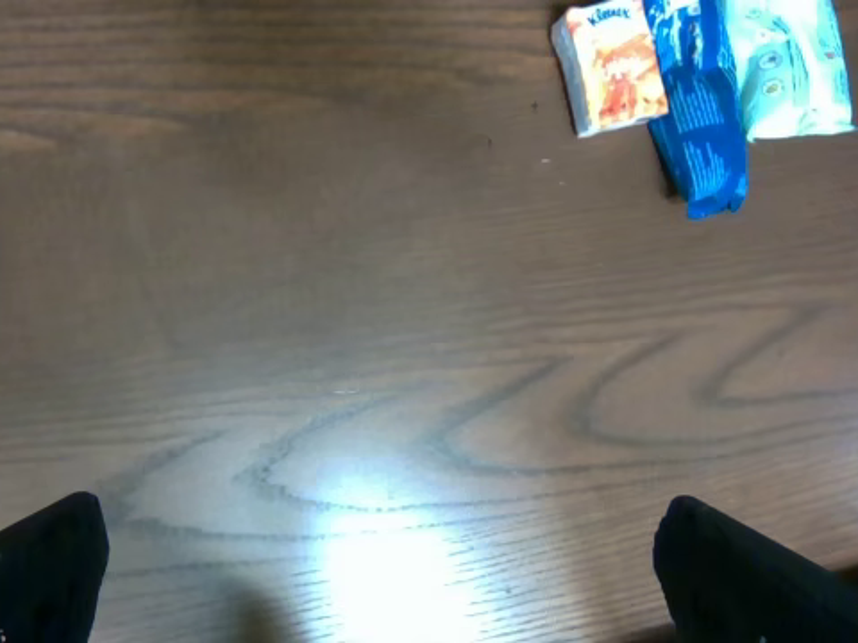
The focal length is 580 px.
Comparing distances from the fingertips to the blue packet located at [698, 134] and to the pale green packet located at [785, 36], the shorter one belongs to the blue packet.
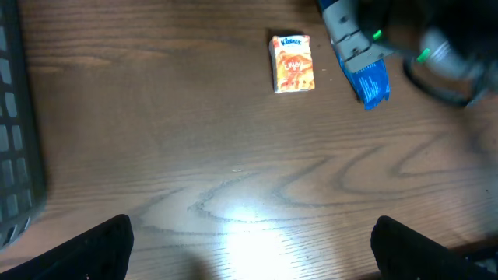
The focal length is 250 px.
Comparing distances from the fingertips to the orange packet located at [289, 47] and to the blue packet located at [369, 81], the shorter one belongs to the orange packet.
